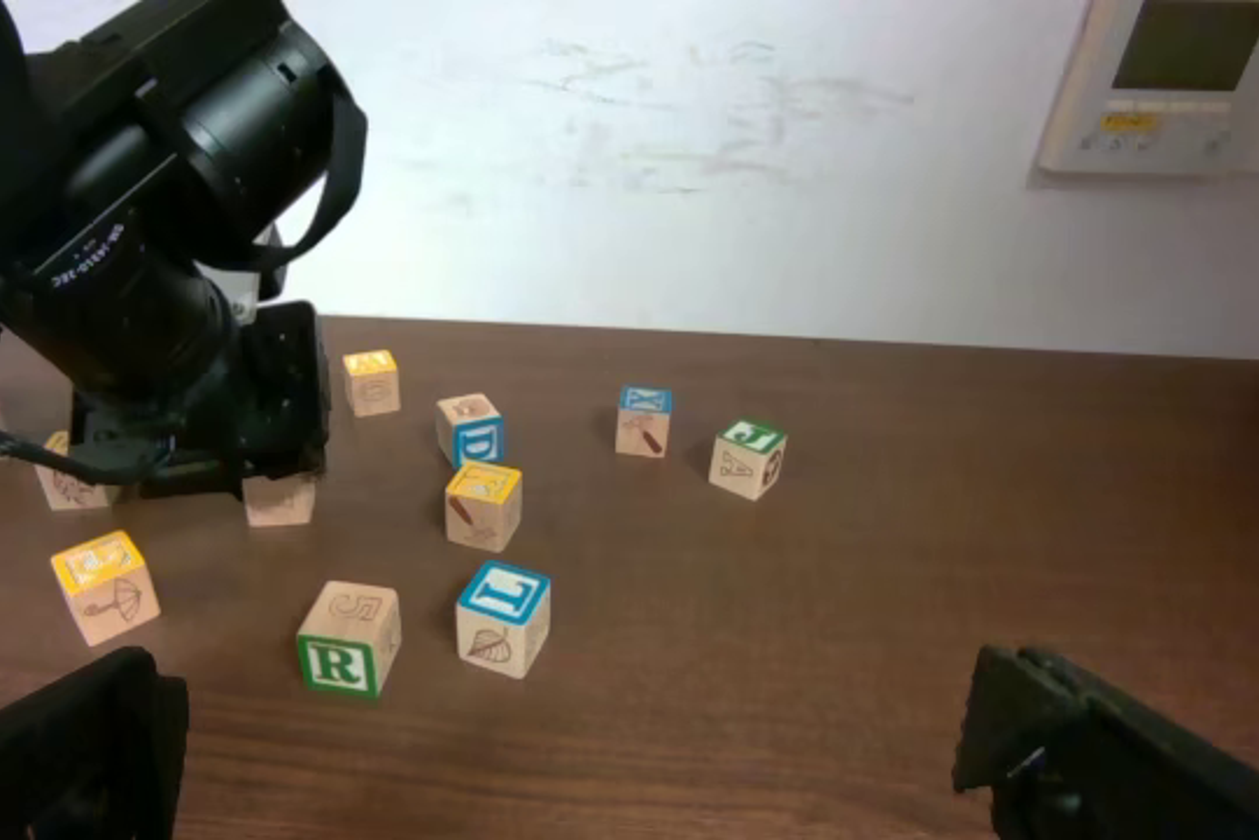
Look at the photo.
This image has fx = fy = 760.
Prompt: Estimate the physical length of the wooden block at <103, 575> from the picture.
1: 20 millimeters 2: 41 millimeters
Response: 2: 41 millimeters

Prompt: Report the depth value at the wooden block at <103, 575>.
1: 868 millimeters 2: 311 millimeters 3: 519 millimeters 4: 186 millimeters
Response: 2: 311 millimeters

